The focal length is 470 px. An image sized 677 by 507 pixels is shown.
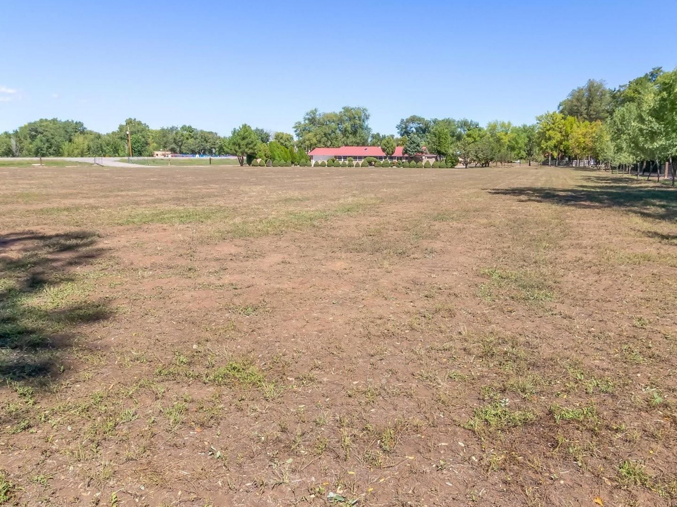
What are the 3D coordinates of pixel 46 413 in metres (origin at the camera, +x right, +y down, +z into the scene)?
(-2.62, 1.44, 4.37)

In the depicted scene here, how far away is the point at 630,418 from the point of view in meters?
4.16

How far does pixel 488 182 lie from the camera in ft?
148

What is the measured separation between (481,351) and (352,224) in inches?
443

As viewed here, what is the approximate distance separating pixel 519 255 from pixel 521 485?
28.4ft

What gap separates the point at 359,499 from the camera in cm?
324

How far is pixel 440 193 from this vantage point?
105 feet

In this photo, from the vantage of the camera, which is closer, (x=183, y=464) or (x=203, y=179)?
(x=183, y=464)

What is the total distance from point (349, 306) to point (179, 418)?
3666 millimetres

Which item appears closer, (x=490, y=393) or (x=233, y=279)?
(x=490, y=393)

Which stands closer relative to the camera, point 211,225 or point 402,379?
point 402,379

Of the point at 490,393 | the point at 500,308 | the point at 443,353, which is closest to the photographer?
the point at 490,393

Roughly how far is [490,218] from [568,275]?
923 centimetres

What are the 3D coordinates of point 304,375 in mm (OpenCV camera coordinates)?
(-364, 1331, 5140)

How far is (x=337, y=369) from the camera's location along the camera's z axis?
209 inches

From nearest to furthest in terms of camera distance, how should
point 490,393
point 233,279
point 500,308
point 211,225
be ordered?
1. point 490,393
2. point 500,308
3. point 233,279
4. point 211,225

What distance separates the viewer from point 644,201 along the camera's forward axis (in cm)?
2541

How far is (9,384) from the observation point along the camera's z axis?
4905mm

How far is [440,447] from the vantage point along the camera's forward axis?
150 inches

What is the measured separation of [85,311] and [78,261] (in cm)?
390

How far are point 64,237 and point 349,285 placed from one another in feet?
30.2

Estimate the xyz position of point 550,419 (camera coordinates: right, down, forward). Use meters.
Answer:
(1.92, 1.50, 4.16)

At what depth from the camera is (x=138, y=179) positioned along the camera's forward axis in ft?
147
